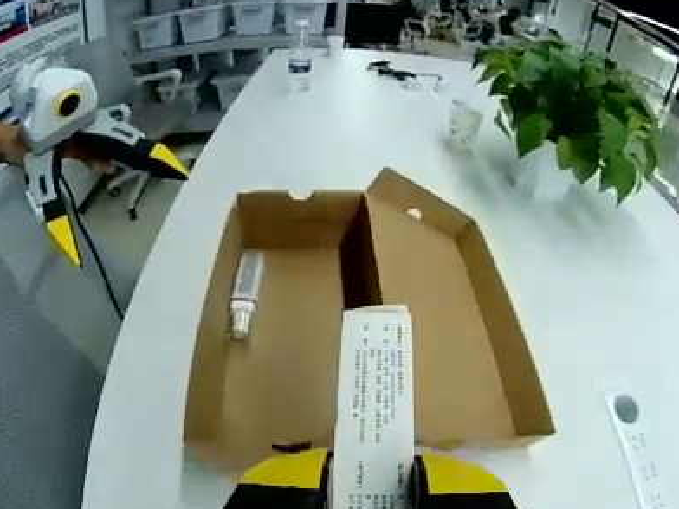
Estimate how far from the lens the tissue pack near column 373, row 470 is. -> 10.4 centimeters
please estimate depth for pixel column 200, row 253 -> 46.7 centimeters
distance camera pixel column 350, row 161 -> 66.1 centimeters
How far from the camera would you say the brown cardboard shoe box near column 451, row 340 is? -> 32.8 centimeters
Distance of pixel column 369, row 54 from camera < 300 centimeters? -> Yes
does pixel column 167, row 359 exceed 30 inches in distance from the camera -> No
